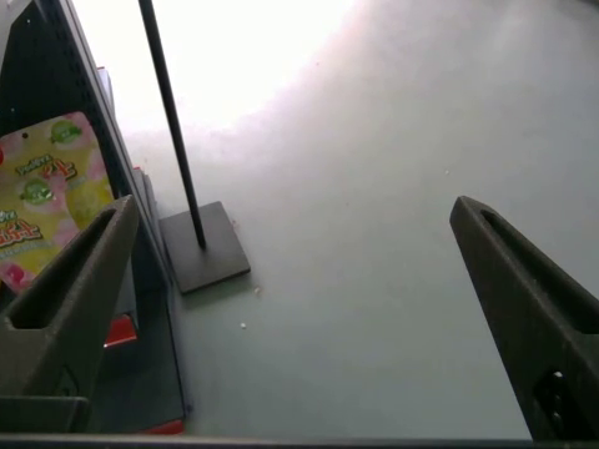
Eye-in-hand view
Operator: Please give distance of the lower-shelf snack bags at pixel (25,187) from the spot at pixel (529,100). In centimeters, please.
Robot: ~198.2 centimetres
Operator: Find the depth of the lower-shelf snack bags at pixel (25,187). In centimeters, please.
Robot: ~49.8 centimetres
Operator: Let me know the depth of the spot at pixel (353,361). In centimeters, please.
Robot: ~112.1 centimetres
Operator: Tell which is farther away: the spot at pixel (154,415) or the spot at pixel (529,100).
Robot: The spot at pixel (529,100)
